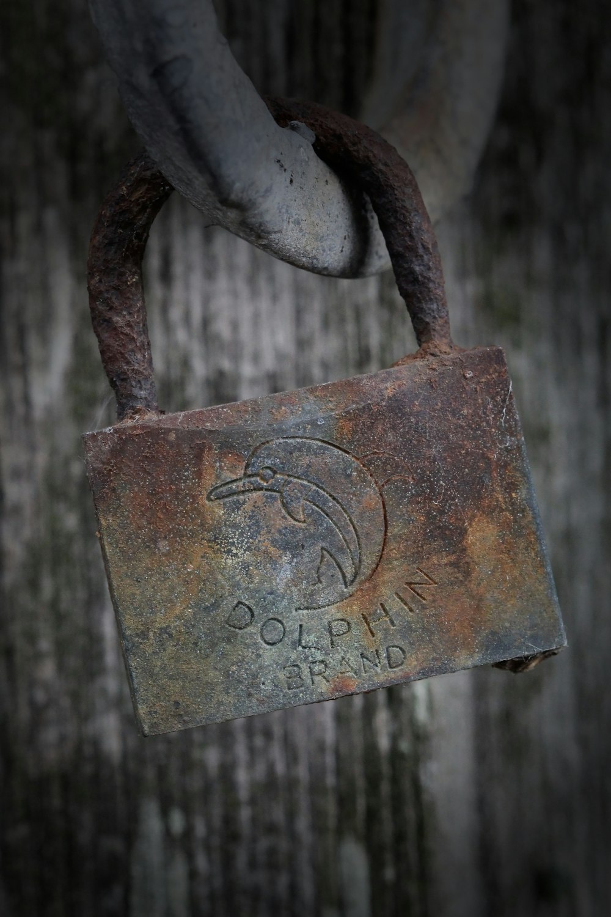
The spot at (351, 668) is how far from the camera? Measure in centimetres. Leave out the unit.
14.6

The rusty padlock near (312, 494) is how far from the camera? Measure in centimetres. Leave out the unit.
14.6

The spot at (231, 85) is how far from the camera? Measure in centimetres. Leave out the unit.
11.8

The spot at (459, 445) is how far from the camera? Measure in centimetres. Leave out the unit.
14.5

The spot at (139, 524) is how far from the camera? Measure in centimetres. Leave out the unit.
14.4

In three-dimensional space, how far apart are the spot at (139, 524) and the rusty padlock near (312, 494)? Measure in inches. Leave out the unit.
0.8

